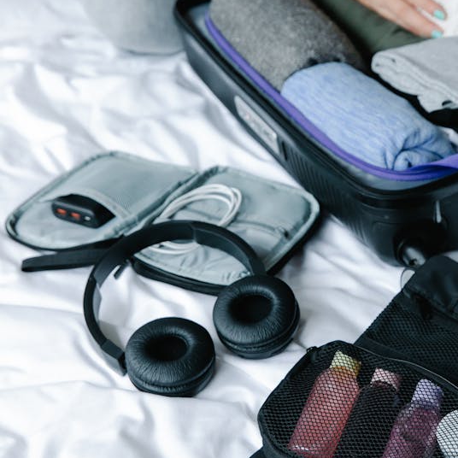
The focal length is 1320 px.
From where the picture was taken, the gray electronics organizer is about 1242 millimetres away.
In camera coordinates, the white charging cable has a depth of 1235 millimetres.
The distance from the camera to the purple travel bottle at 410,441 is 976 millimetres.
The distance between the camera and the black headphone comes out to 1076 millimetres.
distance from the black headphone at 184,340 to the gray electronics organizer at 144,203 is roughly 205 millimetres
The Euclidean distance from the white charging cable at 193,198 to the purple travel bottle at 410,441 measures 363 millimetres.
